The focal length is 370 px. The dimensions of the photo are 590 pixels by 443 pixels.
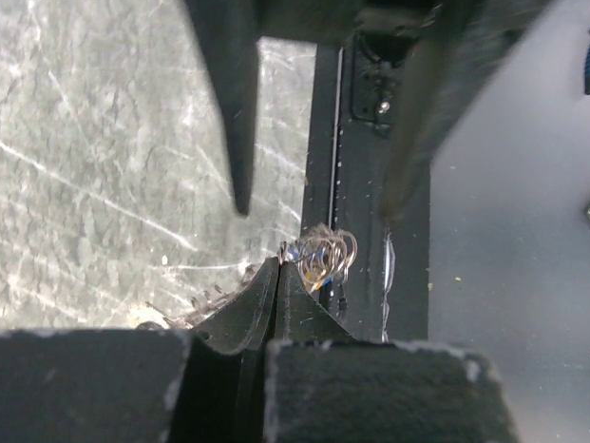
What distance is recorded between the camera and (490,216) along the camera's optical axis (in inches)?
17.77

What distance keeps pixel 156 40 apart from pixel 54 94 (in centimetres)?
11.4

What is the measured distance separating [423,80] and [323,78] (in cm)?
32.2

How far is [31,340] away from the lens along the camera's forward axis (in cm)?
3.4

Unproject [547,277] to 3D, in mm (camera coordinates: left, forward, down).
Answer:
(-318, 461, 70)

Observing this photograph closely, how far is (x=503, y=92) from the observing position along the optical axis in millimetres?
481

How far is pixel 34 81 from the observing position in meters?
0.358

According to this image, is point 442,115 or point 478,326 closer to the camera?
point 442,115

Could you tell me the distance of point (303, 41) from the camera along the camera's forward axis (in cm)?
16.1

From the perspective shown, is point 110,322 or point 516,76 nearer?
point 110,322

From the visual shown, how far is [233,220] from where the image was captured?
0.384 m

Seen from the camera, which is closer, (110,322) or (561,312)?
(110,322)

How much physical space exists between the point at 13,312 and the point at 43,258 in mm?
52

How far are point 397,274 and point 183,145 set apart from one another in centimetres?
26.8

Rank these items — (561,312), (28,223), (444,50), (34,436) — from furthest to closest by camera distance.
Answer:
(561,312), (28,223), (444,50), (34,436)

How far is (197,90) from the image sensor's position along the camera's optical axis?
393 mm

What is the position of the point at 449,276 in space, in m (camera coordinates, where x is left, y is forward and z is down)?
(-0.180, 0.429, 0.064)

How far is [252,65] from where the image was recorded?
0.122 meters

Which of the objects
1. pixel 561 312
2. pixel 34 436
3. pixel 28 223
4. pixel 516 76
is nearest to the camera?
pixel 34 436

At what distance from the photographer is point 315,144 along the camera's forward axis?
41.8 cm

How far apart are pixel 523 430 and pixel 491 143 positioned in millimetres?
346

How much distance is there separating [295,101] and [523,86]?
1.040 feet

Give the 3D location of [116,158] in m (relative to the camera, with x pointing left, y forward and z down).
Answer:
(0.176, 0.366, -0.062)
